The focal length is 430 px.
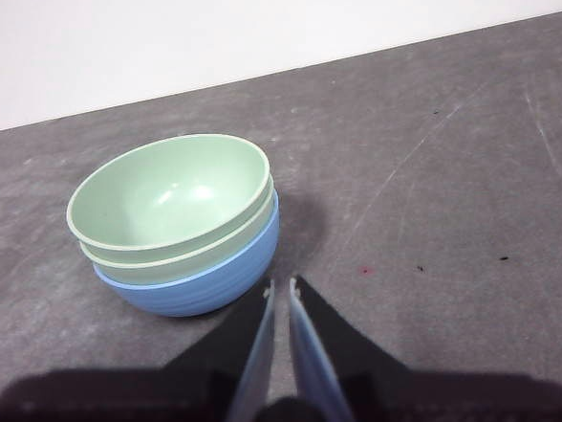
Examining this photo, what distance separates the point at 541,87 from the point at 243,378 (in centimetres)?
52.1

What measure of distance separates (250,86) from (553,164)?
1.612ft

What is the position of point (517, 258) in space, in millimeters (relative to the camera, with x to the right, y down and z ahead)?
(154, 31, 282)

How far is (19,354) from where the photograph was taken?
317 mm

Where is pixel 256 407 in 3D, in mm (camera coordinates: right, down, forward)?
(-5, 42, 94)

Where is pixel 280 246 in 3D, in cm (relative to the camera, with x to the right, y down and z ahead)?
(0.0, 2.9, 35.2)

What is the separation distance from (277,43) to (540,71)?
0.40 meters

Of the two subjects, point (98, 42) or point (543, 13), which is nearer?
point (543, 13)

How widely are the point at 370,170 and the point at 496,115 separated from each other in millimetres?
152

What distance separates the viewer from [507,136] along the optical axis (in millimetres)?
407

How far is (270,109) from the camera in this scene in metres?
0.62

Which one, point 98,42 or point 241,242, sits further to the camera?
point 98,42

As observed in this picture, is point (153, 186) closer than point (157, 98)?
Yes

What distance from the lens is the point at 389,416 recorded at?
0.172 feet

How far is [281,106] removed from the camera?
61.4 centimetres

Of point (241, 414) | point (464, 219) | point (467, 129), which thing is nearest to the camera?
point (241, 414)

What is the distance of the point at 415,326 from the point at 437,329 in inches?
0.48

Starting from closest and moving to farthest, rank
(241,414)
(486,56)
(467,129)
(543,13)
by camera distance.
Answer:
(241,414) → (467,129) → (486,56) → (543,13)

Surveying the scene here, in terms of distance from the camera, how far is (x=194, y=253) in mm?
251

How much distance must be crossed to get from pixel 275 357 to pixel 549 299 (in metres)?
0.16

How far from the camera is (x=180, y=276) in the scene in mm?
256

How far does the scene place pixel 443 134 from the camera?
1.440ft

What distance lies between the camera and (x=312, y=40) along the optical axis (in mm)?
723
